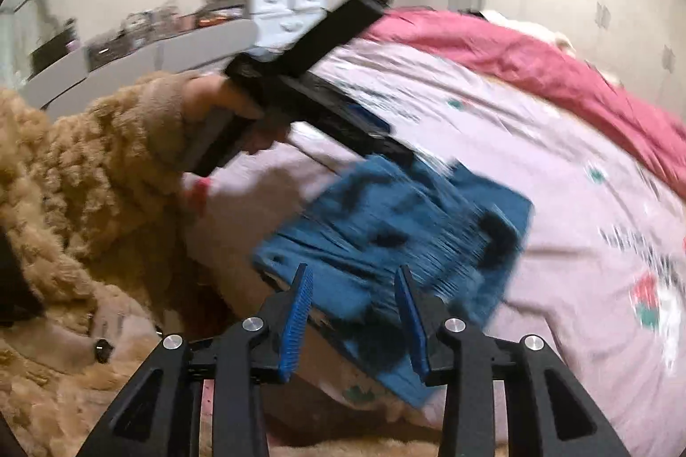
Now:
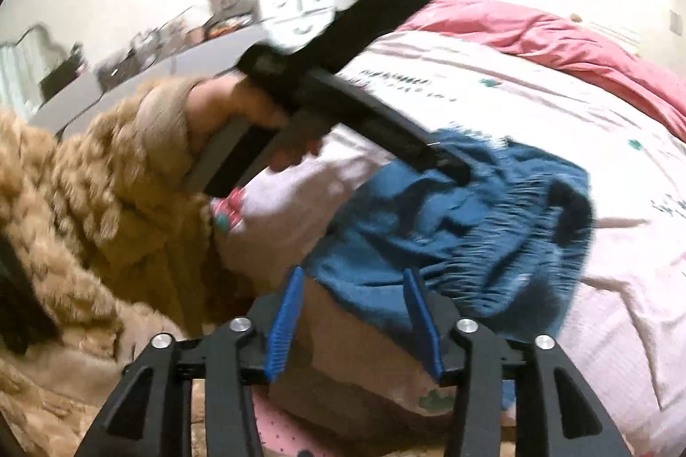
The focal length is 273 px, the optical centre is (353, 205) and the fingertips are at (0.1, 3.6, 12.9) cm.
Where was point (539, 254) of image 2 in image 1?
[461, 276]
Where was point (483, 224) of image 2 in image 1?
[415, 243]
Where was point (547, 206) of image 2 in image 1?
[474, 233]
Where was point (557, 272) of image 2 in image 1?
[474, 296]
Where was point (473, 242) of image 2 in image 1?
[405, 259]
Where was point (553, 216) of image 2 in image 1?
[478, 242]
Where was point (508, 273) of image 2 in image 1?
[435, 291]
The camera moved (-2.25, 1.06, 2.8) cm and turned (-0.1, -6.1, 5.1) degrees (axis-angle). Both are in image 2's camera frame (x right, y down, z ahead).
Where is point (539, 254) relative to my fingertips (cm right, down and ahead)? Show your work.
Same point in image 1: (461, 276)
Lens distortion: too large to triangulate
Depth ≈ 13.0 cm
Right of the camera ≈ 10.8 cm
Down from the camera ≈ 2.8 cm
From the fingertips = (right, down, depth) - fingertips = (10.8, 2.8, 13.0) - (0.1, 3.6, 12.9) = (10.7, -0.8, 0.1) cm
Between the fingers? no
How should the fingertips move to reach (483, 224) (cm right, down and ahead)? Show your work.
Same point in image 1: (415, 243)
Lens distortion: too large to triangulate
Depth ≈ 15.5 cm
Right of the camera ≈ 8.1 cm
Down from the camera ≈ 1.2 cm
From the fingertips = (right, down, depth) - fingertips = (8.1, 1.2, 15.5) - (0.1, 3.6, 12.9) = (8.0, -2.4, 2.6) cm
Between the fingers? no
